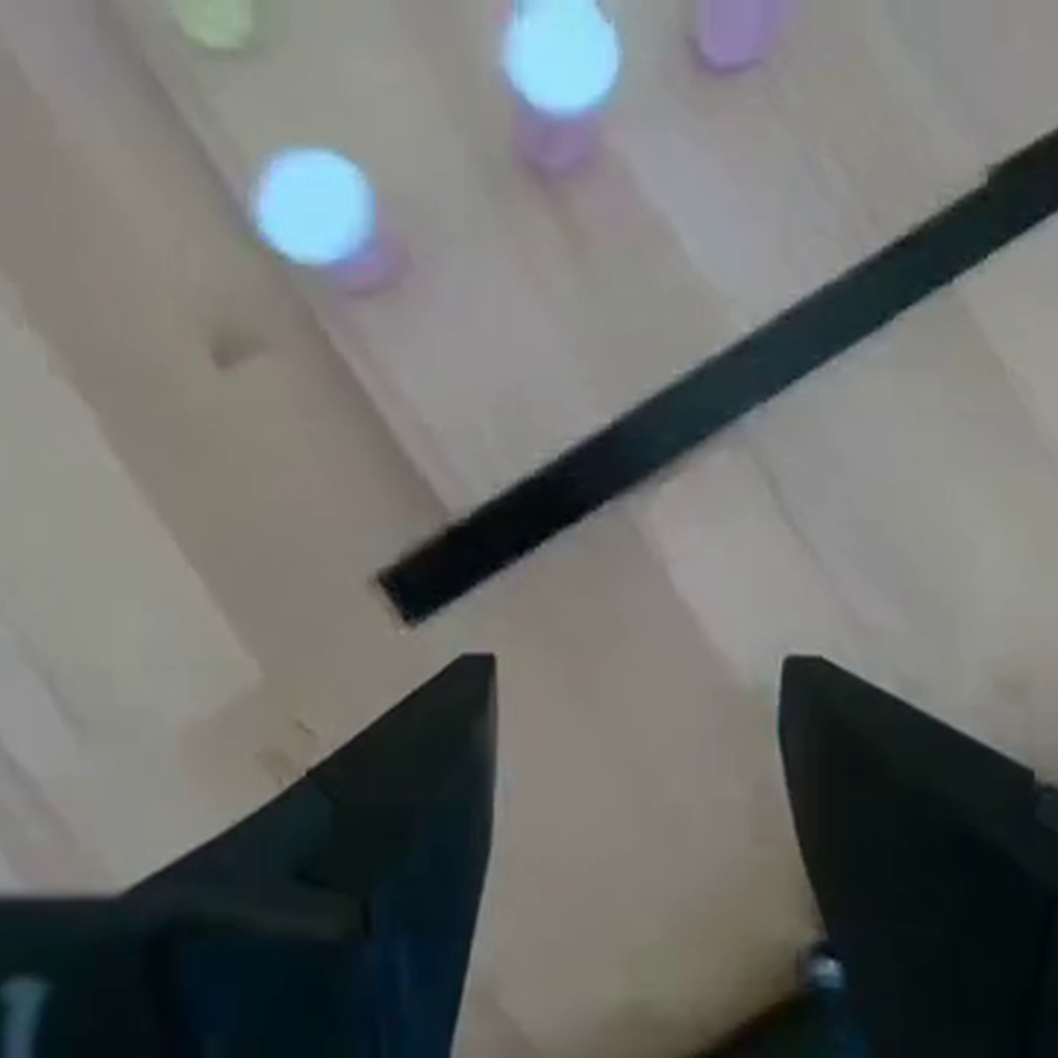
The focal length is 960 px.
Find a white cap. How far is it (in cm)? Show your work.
Pixel: (312, 207)
Endpoints: (270, 161), (357, 248)
Span in the image = √((357 - 270)² + (248 - 161)²) = 123 px
Physical span ≈ 2.8 cm
Distance from the camera = focal length · physical span / span in the image = 960 · 2.8 / 123 = 21.9 cm
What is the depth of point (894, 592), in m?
0.343
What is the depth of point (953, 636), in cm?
34.6
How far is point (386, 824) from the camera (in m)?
0.065
